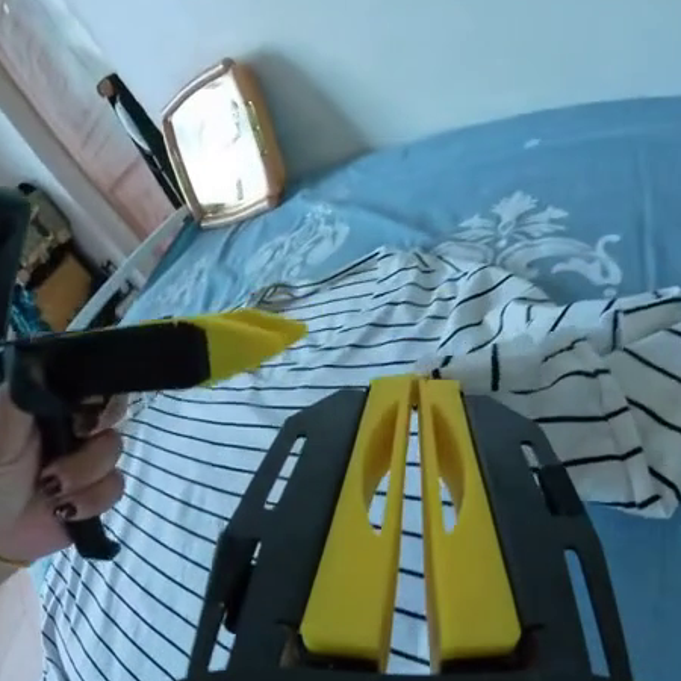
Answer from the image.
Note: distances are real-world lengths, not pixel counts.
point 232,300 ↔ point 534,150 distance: 21.3 in.
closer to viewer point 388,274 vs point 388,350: Point 388,350.
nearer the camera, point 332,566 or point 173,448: Point 332,566.
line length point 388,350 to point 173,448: 11.6 in.
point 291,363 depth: 19.0 in.
